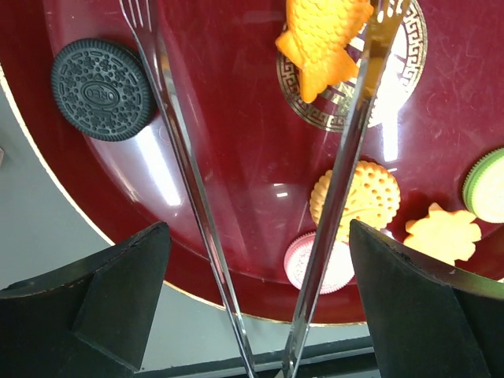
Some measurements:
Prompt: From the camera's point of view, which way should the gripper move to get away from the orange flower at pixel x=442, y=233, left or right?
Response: left

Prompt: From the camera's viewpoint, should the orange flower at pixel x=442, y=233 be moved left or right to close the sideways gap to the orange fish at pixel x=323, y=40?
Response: left

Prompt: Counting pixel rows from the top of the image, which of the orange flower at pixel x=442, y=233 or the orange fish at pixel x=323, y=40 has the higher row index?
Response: the orange flower

